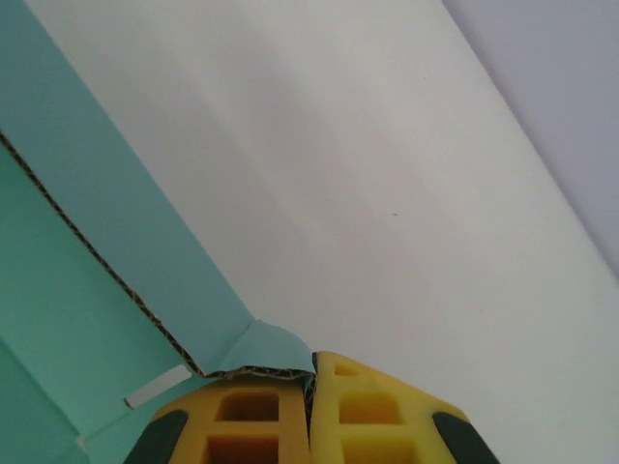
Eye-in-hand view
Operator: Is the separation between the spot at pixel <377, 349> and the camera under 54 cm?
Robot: Yes.
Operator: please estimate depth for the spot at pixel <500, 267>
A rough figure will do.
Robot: About 40 cm.
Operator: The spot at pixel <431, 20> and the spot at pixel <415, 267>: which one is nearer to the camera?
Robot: The spot at pixel <415, 267>.
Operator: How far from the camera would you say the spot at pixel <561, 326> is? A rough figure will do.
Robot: About 43 cm.
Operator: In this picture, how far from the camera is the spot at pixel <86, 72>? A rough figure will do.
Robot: About 23 cm.
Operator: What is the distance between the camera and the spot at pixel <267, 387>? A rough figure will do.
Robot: About 7 cm.
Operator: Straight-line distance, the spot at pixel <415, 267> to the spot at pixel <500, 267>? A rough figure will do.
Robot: About 12 cm.
